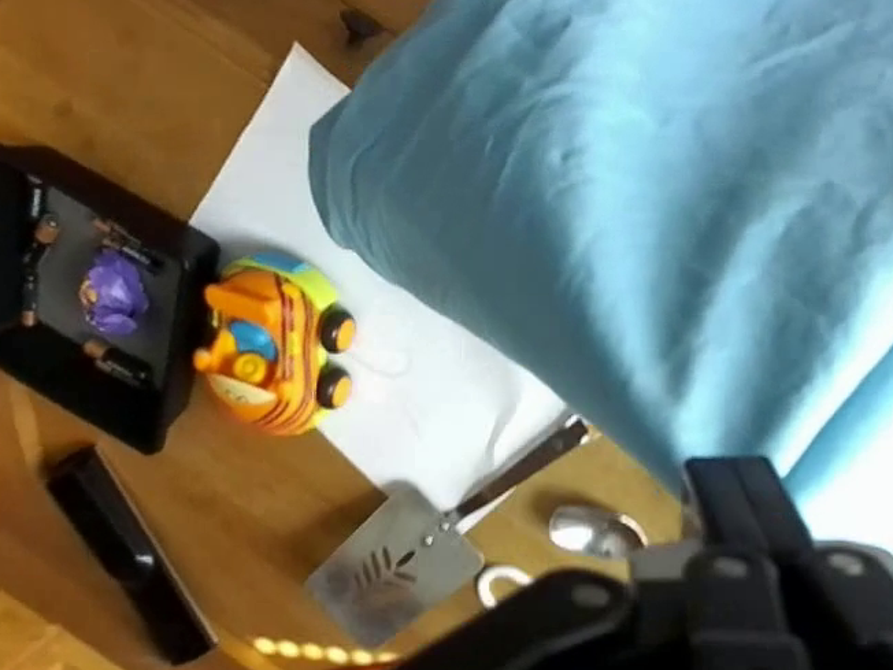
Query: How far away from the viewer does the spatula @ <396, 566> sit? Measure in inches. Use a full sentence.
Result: In this image, the depth of the spatula @ <396, 566> is roughly 28.0 inches.
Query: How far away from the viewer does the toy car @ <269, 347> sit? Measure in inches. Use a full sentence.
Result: In this image, the depth of the toy car @ <269, 347> is roughly 24.6 inches.
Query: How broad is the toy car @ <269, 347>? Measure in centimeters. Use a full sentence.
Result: The toy car @ <269, 347> measures 8.4 centimeters across.
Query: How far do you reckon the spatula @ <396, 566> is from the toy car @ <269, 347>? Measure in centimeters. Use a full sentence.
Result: The 3D distance between the spatula @ <396, 566> and the toy car @ <269, 347> comes to 18.6 centimeters.
